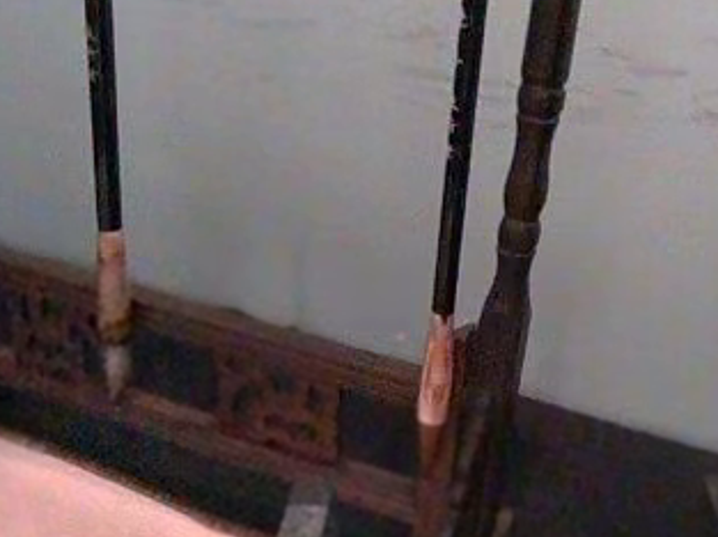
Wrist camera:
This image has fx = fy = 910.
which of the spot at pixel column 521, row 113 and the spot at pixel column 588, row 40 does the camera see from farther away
The spot at pixel column 588, row 40
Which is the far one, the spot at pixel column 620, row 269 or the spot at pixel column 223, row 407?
The spot at pixel column 620, row 269
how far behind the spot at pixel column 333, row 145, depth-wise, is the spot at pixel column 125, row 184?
76 mm
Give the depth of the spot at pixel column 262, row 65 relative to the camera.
470 mm
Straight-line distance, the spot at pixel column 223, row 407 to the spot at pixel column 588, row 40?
218 mm
